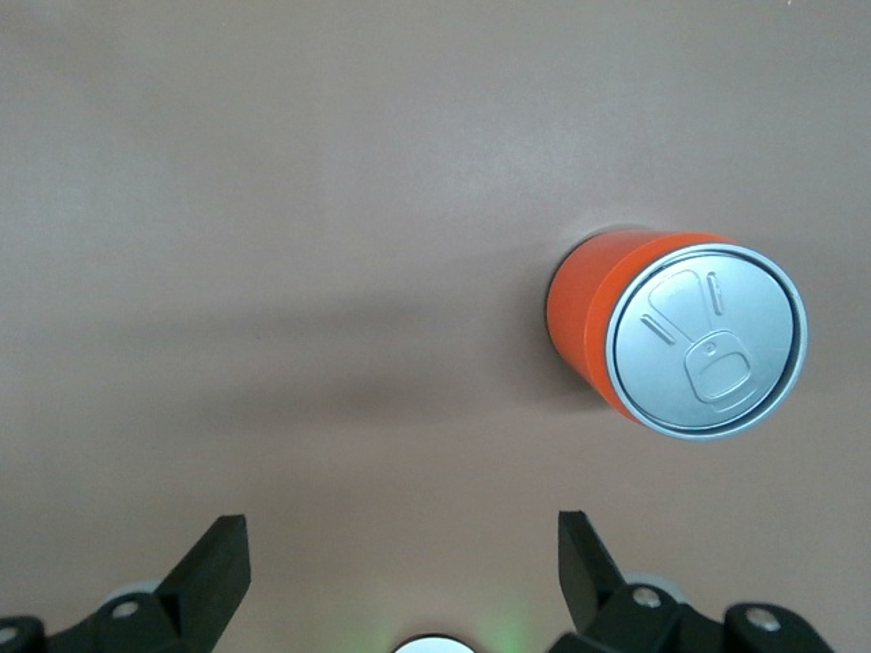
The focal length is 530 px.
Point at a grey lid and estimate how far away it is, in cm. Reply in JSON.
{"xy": [709, 327], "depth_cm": 42.3}
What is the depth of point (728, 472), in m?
0.67
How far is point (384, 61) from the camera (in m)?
0.57
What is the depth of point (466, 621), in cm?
71.5
